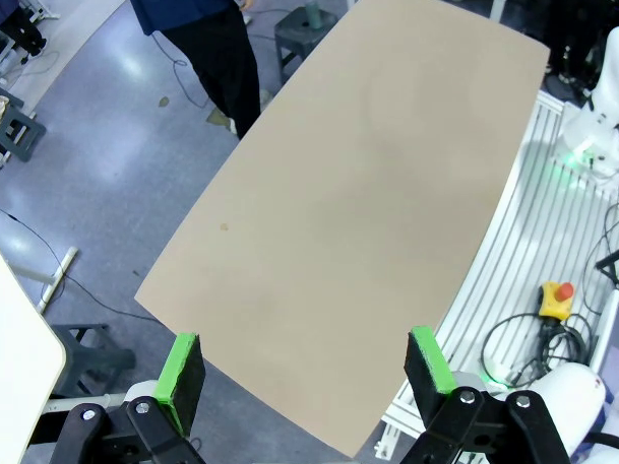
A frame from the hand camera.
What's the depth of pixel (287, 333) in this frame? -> ~2.3ft.
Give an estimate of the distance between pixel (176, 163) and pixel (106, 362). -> ~3.7ft.
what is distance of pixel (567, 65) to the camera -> ~5.4ft.
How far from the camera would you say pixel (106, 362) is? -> ~4.7ft.
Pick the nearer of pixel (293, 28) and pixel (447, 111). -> Pixel (447, 111).
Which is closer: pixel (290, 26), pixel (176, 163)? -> Pixel (290, 26).
